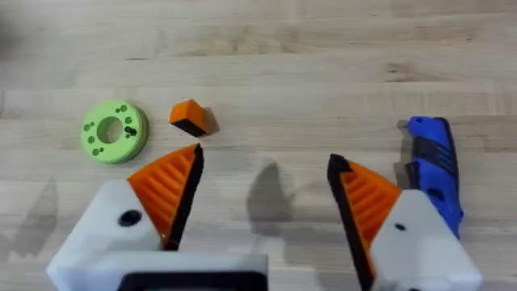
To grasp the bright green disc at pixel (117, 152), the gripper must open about 90 millimetres.
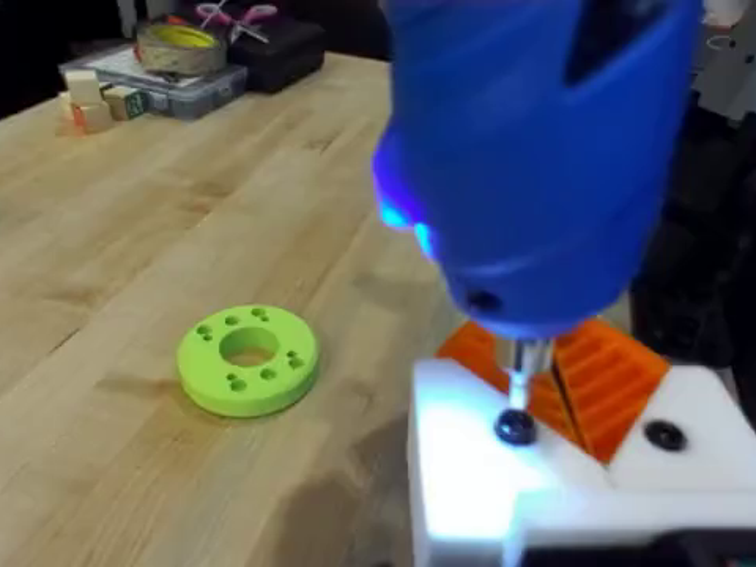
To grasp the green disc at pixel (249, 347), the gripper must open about 86 millimetres.
